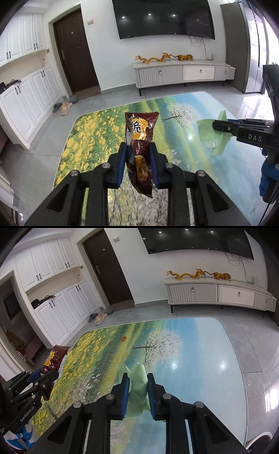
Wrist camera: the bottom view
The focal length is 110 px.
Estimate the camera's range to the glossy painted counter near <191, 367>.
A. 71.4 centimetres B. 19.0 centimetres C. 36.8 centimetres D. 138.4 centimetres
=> B
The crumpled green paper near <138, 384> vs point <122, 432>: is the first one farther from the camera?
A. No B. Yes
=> A
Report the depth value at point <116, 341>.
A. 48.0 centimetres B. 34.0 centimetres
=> B
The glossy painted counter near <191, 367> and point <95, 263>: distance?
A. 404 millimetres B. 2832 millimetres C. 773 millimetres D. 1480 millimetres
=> B
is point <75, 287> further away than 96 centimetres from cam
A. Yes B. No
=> A
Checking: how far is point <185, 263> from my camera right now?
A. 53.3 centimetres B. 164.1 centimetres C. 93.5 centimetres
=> C
